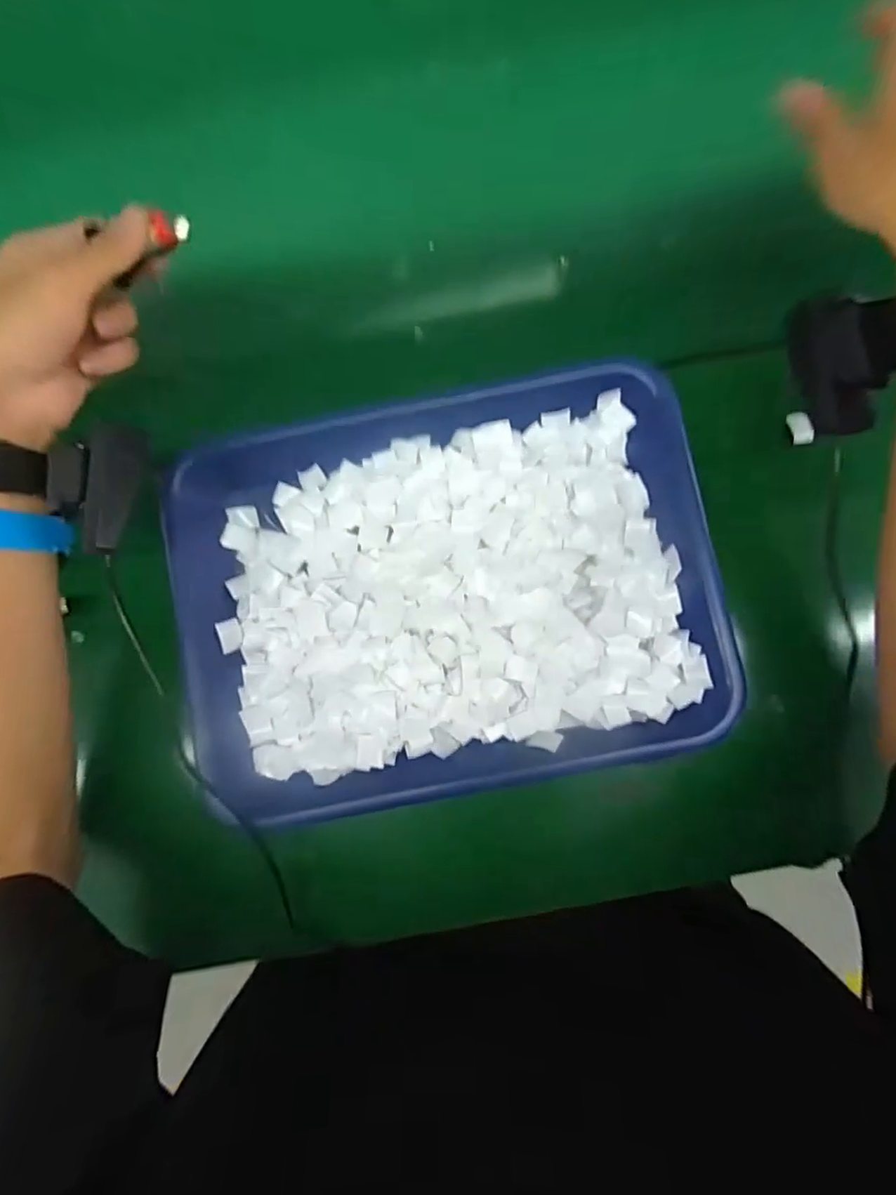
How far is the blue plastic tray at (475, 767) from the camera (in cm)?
36.4
